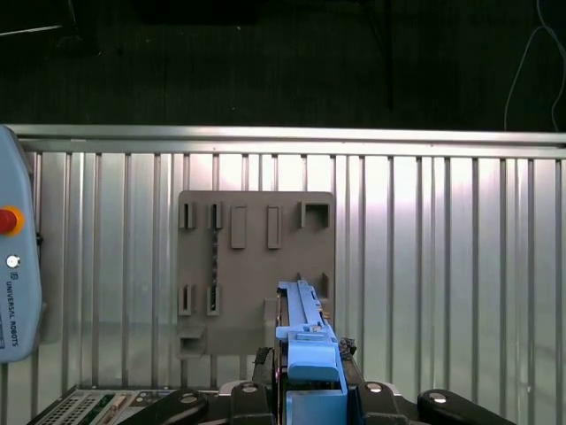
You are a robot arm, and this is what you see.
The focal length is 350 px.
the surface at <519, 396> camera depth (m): 0.48
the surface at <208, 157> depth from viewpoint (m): 0.47
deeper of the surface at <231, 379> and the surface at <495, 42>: surface at <495, 42>
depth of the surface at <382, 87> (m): 1.30
